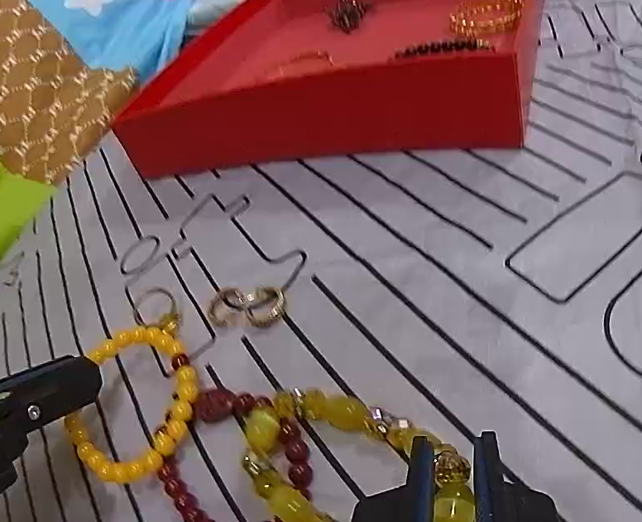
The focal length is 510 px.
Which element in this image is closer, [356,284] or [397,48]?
[356,284]

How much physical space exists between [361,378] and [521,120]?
0.131 meters

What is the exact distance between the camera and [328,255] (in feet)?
0.707

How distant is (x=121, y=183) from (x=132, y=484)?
22.6cm

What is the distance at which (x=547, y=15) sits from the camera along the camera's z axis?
0.319 m

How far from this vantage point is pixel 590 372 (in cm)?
14.0

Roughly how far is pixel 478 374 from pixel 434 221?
0.074 meters

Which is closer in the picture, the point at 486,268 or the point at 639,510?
the point at 639,510

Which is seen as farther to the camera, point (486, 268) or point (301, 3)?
point (301, 3)

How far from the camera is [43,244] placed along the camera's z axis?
337mm

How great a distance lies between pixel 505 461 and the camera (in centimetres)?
13.3

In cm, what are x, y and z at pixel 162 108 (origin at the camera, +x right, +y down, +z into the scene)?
(-9.2, -8.5, 27.2)

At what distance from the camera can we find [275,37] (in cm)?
43.5

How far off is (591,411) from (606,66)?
216 millimetres

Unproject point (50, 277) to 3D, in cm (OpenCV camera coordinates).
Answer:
(-17.9, 0.4, 30.2)

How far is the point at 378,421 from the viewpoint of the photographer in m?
0.156

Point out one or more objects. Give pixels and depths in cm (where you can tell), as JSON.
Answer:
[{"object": "yellow bead bracelet", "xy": [148, 335]}, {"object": "dark red bead bracelet", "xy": [203, 515]}, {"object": "red tray", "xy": [320, 118], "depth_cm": 24.6}, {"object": "pale yellow stone bracelet", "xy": [329, 408]}]

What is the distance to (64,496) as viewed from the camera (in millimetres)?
186
